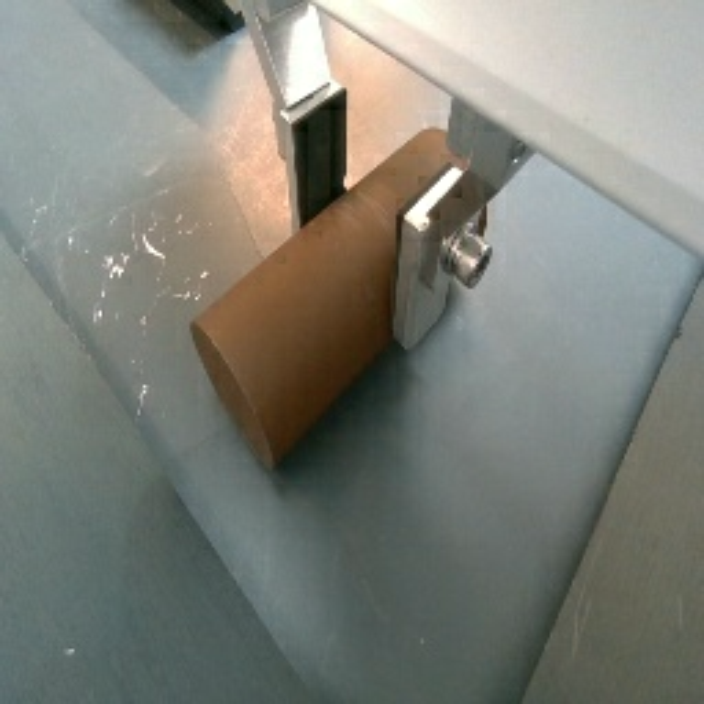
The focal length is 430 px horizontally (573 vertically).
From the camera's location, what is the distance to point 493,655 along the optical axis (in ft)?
0.398

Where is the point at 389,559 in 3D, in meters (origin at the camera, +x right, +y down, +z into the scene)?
(0.014, 0.048, 0.131)

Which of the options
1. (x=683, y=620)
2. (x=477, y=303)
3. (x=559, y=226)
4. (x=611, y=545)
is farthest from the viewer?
(x=559, y=226)

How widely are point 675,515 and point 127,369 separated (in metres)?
0.176

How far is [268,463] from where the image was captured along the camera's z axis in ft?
0.438

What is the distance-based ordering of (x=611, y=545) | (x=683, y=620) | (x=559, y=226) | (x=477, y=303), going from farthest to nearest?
(x=559, y=226) > (x=477, y=303) > (x=611, y=545) > (x=683, y=620)

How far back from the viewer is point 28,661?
0.079 meters

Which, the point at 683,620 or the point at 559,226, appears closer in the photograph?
the point at 683,620

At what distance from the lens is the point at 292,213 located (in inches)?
5.93

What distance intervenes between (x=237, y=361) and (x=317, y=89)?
0.068 meters

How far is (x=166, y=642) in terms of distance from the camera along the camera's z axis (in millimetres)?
95

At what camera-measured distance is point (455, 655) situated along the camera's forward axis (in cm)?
12.1

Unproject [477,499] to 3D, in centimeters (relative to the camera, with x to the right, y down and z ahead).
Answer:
(4.4, 3.6, 14.0)

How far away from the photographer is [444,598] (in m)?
0.127

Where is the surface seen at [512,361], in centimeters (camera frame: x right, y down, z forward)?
(6.4, 0.3, 16.2)

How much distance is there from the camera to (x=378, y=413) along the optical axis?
0.496 ft

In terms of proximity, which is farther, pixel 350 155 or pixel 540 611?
pixel 350 155

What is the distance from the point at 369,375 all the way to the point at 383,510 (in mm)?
37

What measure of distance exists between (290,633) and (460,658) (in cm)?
4.9

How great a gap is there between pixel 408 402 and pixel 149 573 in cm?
9.0

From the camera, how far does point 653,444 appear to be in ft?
0.444

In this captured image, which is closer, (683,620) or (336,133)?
(683,620)

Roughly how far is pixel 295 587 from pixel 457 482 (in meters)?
0.058
